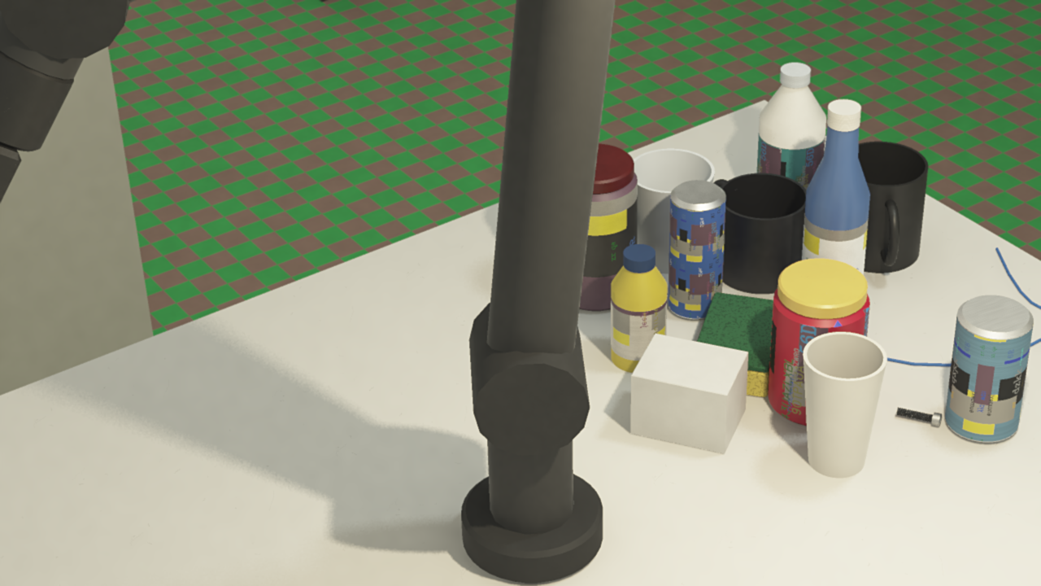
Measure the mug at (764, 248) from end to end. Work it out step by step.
Actual span: about 12.6 cm
Edge pixels: (758, 173), (769, 293)
Span in pixels = sqrt((769 - 758)^2 + (293 - 173)^2) = 121 px
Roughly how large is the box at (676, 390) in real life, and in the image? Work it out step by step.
Actual span: about 10.9 cm
Edge pixels: (631, 382), (745, 404)
Span in pixels = sqrt((745 - 631)^2 + (404 - 382)^2) = 116 px
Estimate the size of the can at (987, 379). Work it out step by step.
Actual span: about 13.4 cm
Edge pixels: (980, 442), (998, 295)
Span in pixels = sqrt((998 - 980)^2 + (442 - 295)^2) = 148 px
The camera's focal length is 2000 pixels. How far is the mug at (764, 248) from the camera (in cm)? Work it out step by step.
Distance = focal length * actual span / span in pixels = 2000 * 12.6 / 121 = 208.3 cm
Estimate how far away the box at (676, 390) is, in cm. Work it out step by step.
Distance = focal length * actual span / span in pixels = 2000 * 10.9 / 116 = 187.9 cm
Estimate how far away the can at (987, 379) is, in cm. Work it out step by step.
Distance = focal length * actual span / span in pixels = 2000 * 13.4 / 148 = 181.1 cm
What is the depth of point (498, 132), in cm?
365.8
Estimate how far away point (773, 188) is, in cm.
203.7
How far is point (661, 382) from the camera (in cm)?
178.1
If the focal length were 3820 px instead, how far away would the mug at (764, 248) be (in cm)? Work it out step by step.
Distance = focal length * actual span / span in pixels = 3820 * 12.6 / 121 = 397.8 cm
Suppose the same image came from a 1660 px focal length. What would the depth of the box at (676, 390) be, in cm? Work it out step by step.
Distance = focal length * actual span / span in pixels = 1660 * 10.9 / 116 = 156.0 cm
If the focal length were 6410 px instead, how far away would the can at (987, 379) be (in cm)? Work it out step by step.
Distance = focal length * actual span / span in pixels = 6410 * 13.4 / 148 = 580.4 cm
